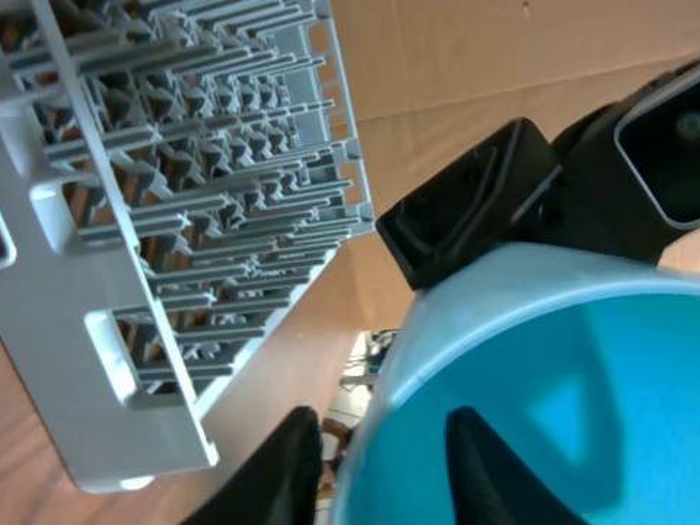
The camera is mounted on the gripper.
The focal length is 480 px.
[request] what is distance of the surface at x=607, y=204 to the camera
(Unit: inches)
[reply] That's 6 in.
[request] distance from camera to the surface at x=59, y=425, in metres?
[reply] About 0.30 m from the camera.
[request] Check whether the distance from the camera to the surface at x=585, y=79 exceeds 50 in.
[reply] no
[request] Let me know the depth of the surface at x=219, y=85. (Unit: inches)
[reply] Its depth is about 20 in.
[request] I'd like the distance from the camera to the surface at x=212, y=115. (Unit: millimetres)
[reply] About 479 mm from the camera.
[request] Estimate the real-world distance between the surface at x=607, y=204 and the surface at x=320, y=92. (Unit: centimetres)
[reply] Around 57 cm.
